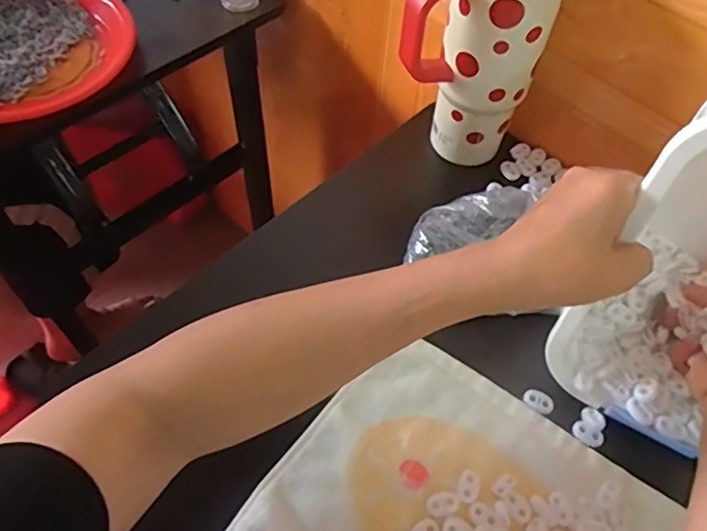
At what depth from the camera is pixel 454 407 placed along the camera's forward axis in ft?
1.495

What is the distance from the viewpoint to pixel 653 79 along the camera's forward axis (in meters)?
0.487

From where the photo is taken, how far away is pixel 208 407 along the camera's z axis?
1.056ft

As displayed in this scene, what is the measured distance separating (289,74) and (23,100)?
554 mm

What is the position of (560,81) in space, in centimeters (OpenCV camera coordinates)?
(20.4, -18.1, 57.4)

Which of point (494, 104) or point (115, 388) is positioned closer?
point (115, 388)

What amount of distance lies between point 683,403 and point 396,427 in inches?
8.61

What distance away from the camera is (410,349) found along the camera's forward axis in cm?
48.2

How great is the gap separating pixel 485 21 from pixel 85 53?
1.514ft

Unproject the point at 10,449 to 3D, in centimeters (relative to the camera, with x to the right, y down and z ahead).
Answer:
(-15.7, 8.4, 28.3)

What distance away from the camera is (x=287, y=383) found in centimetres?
33.0

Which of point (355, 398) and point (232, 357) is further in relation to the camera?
point (355, 398)

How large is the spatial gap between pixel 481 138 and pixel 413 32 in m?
0.142

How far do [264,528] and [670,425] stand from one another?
29.9 cm

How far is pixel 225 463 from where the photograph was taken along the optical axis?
0.435 meters

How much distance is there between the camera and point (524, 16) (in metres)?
0.444

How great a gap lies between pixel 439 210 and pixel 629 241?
183 mm

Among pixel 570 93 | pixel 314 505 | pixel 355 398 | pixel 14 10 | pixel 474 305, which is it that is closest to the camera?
pixel 474 305

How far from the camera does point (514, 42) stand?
0.464 m

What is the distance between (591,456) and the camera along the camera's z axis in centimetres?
44.5

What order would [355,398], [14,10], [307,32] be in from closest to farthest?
[355,398], [14,10], [307,32]

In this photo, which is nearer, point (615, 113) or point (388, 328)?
point (388, 328)

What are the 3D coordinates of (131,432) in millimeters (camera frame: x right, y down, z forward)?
(-112, 84, 309)
